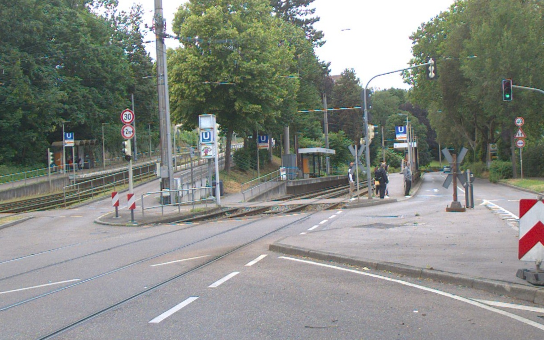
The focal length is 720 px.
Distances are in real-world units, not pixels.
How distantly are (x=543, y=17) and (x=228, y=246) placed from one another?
49.1 m

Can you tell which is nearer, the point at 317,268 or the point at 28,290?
the point at 28,290

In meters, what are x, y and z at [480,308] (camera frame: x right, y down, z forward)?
(2.29, 1.45, 7.97)

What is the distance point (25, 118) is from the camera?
2320 inches

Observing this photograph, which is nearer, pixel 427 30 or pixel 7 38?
pixel 7 38

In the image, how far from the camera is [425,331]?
22.4 feet

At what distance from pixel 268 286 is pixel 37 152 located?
205 ft

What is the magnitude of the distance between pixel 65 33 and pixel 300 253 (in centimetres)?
6071

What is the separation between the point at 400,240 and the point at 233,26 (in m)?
35.2

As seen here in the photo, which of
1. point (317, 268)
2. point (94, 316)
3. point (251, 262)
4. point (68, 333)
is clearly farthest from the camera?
point (251, 262)

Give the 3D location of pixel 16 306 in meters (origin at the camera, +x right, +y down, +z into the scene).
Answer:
(-3.21, 1.64, 9.11)

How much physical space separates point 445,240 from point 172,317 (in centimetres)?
775

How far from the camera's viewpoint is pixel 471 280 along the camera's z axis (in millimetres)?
9327

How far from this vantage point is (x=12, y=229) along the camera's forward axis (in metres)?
24.7

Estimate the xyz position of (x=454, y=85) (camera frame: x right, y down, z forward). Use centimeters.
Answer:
(1597, -709, 6357)

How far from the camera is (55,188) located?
54583 mm

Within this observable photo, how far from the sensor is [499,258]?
37.2 ft

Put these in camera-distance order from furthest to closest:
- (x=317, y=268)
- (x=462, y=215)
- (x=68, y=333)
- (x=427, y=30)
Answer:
(x=427, y=30)
(x=462, y=215)
(x=317, y=268)
(x=68, y=333)

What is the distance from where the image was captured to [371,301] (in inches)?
330

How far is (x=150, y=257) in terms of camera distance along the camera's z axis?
46.8 feet

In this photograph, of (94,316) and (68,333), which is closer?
(68,333)

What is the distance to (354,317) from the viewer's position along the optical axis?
7558 millimetres

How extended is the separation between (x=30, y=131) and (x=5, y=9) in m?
10.1
